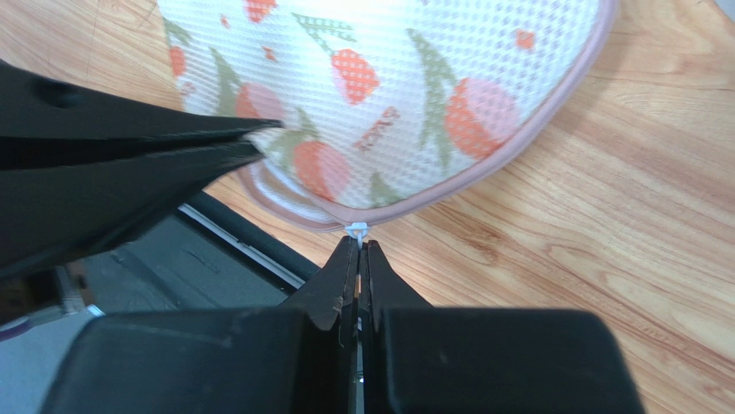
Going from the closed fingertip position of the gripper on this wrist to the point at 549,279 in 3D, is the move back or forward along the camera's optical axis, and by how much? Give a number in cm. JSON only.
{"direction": "forward", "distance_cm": 2.0}

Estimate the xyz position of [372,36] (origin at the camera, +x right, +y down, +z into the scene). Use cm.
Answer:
(0.3, -5.7, 12.5)

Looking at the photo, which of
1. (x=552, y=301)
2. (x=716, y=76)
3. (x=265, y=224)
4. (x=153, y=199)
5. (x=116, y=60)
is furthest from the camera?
(x=116, y=60)

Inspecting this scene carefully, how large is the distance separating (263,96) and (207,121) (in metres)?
0.026

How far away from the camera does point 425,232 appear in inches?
7.44

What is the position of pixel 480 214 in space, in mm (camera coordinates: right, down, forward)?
(56, 4, 177)

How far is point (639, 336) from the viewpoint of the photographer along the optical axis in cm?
16.0

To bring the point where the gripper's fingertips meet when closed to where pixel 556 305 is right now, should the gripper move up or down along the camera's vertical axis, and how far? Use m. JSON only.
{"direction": "down", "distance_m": 0.029}

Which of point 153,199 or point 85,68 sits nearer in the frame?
point 153,199

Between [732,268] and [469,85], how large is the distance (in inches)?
5.07

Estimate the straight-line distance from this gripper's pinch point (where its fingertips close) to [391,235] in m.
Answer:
0.050

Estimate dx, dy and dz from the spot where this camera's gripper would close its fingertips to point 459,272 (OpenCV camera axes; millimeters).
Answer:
(49, 17, 37)

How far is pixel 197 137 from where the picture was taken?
0.120 m

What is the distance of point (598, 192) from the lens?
0.510ft

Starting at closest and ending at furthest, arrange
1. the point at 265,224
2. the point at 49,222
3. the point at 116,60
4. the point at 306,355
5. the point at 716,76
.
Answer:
the point at 306,355 → the point at 49,222 → the point at 716,76 → the point at 265,224 → the point at 116,60

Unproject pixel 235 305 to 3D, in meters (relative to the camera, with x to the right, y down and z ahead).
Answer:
(-0.085, 0.066, 0.247)

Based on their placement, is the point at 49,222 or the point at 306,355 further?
the point at 49,222

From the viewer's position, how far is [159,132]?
0.109 metres

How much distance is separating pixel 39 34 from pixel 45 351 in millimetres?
287

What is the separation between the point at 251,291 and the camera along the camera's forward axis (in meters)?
0.240

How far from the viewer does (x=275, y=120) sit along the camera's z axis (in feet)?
0.455

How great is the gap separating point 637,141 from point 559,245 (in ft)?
0.172

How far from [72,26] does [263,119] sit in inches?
9.15

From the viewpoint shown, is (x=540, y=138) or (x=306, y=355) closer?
(x=306, y=355)

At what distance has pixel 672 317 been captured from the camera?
15.4 cm

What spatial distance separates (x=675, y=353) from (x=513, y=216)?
0.087 meters

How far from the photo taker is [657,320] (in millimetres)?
156
